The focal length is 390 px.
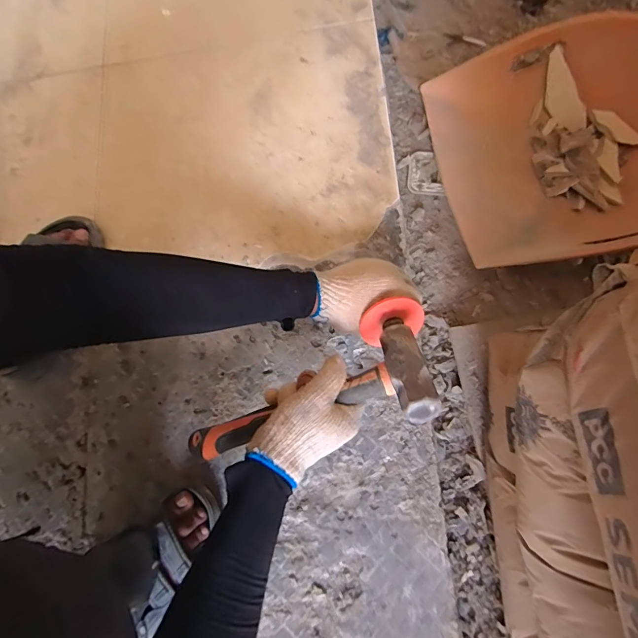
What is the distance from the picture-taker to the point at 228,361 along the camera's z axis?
58.3 cm

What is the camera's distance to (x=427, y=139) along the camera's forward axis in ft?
2.338

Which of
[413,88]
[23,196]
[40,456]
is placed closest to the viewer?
[40,456]

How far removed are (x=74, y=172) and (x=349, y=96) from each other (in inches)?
19.56

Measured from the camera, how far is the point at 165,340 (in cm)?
59.4

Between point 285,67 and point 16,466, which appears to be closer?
point 16,466

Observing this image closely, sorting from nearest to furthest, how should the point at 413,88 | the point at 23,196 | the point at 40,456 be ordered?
the point at 40,456 → the point at 23,196 → the point at 413,88

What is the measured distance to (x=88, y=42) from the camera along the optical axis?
754mm

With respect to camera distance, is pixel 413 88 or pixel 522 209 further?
pixel 413 88

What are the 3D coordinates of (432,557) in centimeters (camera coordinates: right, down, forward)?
(14.6, 30.7, 49.7)

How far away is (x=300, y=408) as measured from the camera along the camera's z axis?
1.238 ft

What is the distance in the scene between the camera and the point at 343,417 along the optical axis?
1.298ft

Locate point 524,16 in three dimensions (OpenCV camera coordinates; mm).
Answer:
(433, -638, 813)

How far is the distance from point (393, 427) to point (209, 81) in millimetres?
684

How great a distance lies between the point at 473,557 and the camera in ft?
1.819

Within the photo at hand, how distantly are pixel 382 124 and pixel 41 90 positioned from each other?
64.4cm

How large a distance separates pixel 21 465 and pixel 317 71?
79.8 cm

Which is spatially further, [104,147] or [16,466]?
[104,147]

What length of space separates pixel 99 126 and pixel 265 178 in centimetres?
33.7

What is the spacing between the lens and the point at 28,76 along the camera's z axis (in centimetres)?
73.6

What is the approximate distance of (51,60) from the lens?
2.436 feet

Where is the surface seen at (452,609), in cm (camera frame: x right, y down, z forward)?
(16.9, 36.6, 48.6)

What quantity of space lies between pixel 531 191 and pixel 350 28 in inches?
17.08
